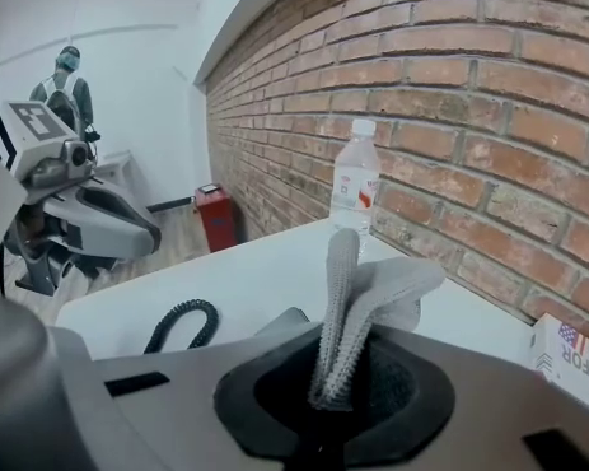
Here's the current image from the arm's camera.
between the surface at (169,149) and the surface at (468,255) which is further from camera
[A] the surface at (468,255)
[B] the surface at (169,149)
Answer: [B]
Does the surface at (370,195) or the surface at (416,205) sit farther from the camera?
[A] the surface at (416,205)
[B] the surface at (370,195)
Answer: [A]
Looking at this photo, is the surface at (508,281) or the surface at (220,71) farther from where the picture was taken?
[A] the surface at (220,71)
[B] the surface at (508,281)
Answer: [A]
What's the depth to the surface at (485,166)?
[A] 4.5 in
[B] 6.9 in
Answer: [B]
